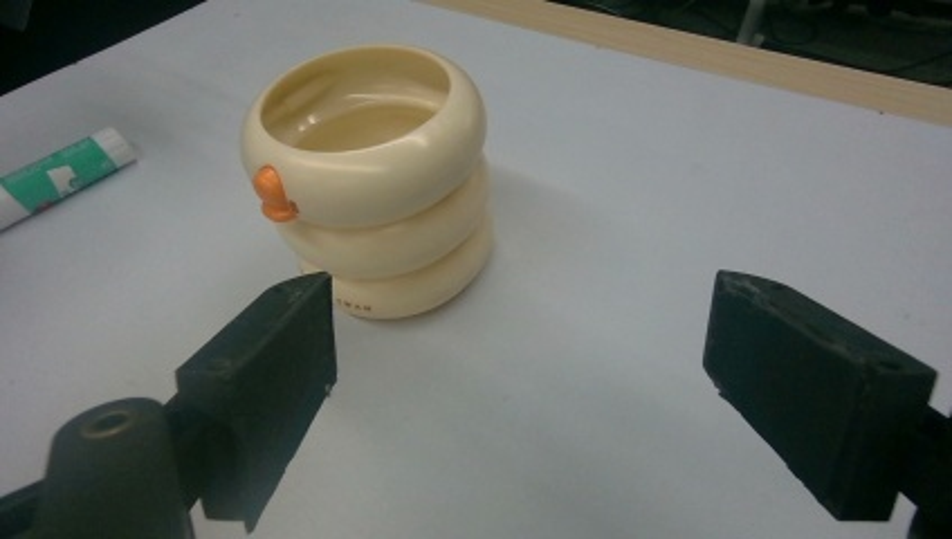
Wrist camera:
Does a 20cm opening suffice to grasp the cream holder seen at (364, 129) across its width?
Yes.
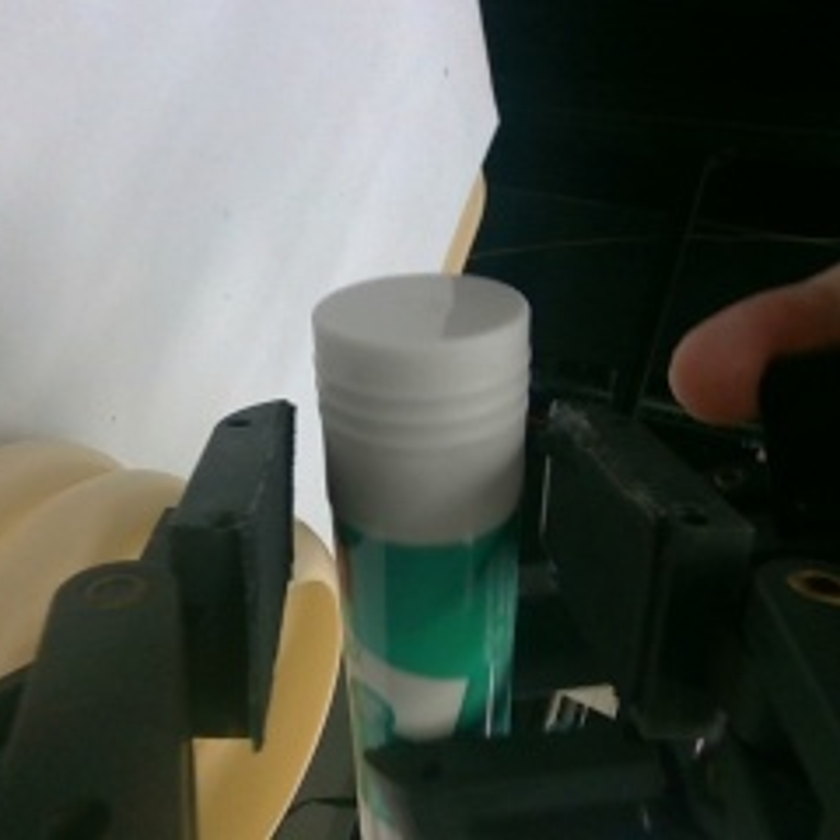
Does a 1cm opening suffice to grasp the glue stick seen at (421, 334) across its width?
No.
